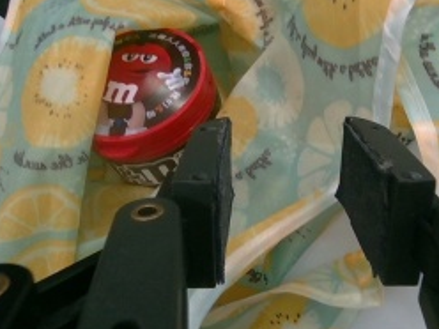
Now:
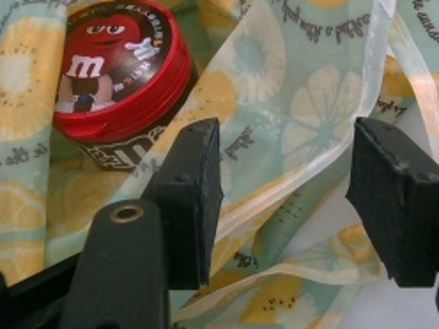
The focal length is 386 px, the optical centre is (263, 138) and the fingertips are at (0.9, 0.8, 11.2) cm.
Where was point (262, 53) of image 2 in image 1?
[282, 84]
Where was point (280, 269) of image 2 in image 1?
[289, 288]
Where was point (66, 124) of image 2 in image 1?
[101, 146]
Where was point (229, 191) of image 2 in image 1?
[246, 208]
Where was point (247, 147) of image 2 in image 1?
[265, 168]
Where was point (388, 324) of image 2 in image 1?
out of view
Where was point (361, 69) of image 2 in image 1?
[372, 106]
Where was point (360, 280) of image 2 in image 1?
[362, 304]
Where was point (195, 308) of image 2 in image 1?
[210, 318]
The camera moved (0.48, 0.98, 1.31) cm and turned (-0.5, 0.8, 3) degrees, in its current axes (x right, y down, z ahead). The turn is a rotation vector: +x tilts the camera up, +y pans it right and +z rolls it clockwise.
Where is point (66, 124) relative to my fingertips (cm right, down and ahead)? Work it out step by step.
Match in image 1: (101, 146)
Lens distortion: small
With the camera's turn undone = (101, 146) rotated by (0.5, -0.8, -3) degrees = (95, 151)
Disparity in x = 95 - 66 = 29 px
Pixels from centre = 95 - 263 = -168 px
Depth = (focal length * move right - pixels from centre * move ahead) / disparity = (386 * 0.48 - (-168) * 1.31) / 29 = (185.28 - (-220.08)) / 29 = 405.36 / 29 = 14.0 cm
Right of the camera = (x - centre x) * depth / focal length = (66 - 263) * 14.0 / 386 = -7.1 cm
Down from the camera = (y - centre y) * depth / focal length = (124 - 138) * 14.0 / 386 = -0.5 cm
Offset = (right, down, depth) - fingertips = (-7.1, -0.5, 14.0) - (0.9, 0.8, 11.2) = (-8.0, -1.3, 2.8) cm
If I closed now, would that point be between the fingertips? no
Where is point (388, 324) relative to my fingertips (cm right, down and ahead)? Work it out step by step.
Match in image 1: out of view, so can't triangulate
Depth ~ 15.1 cm
Right of the camera = (x - centre x) * depth / focal length = (388 - 263) * 15.1 / 386 = 4.9 cm
Down from the camera = (y - centre y) * depth / focal length = (324 - 138) * 15.1 / 386 = 7.3 cm
Offset = (right, down, depth) - fingertips = (4.9, 7.3, 15.1) - (0.9, 0.8, 11.2) = (4.0, 6.5, 3.9) cm
If I closed now, would that point be between the fingertips? no
